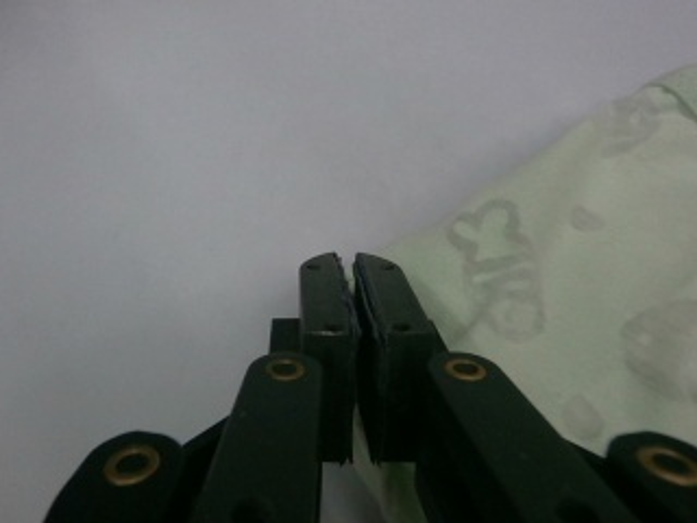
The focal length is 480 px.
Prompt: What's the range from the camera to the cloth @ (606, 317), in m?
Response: 0.106

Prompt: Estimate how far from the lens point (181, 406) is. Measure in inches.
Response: 4.1

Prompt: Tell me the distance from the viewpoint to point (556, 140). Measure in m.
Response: 0.147

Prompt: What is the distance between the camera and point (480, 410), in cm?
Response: 6.3

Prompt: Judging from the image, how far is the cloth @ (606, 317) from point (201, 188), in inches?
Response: 4.1

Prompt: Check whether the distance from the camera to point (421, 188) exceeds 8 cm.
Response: yes

